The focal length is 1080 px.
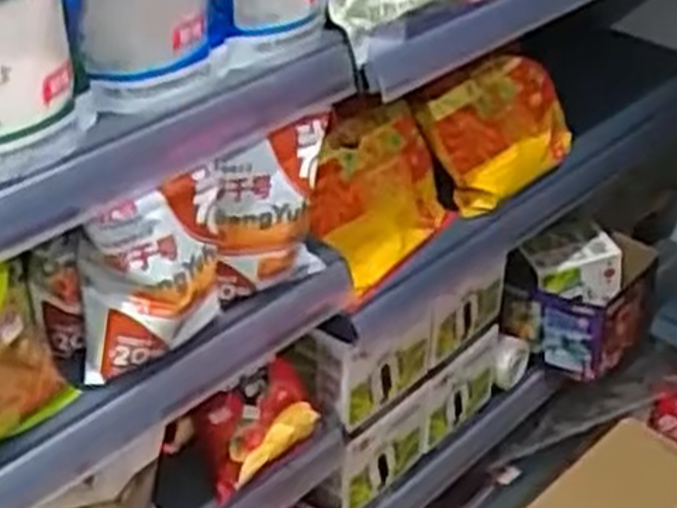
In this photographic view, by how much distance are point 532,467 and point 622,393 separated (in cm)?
19.0

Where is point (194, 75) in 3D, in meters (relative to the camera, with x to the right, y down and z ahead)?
(-0.112, -0.140, 0.862)

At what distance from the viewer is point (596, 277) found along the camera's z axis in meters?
1.523

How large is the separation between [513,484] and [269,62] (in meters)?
0.975

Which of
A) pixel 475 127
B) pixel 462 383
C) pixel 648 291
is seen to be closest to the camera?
pixel 475 127

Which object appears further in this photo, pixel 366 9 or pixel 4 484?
pixel 366 9

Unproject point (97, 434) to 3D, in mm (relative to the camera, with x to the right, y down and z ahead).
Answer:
(-202, 152, 923)

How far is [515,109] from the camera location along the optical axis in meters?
1.362

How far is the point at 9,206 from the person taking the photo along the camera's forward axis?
2.490 ft

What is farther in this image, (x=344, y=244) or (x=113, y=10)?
(x=344, y=244)

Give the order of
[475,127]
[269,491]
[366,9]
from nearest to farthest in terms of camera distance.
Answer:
1. [366,9]
2. [269,491]
3. [475,127]

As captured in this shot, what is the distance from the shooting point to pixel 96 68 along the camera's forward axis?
2.674 feet

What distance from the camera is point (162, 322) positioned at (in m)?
0.910

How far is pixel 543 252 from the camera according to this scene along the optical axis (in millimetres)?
1545

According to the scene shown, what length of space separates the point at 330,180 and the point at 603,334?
570mm

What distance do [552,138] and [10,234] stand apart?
814mm

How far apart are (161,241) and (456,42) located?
0.389m

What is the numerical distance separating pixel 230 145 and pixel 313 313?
0.249 m

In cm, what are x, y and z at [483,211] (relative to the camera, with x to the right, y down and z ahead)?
(17.8, -5.2, 132.5)

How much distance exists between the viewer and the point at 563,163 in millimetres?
1418

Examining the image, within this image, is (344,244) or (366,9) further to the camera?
(344,244)

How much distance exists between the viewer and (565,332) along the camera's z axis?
5.027ft

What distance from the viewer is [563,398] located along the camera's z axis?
173.1cm
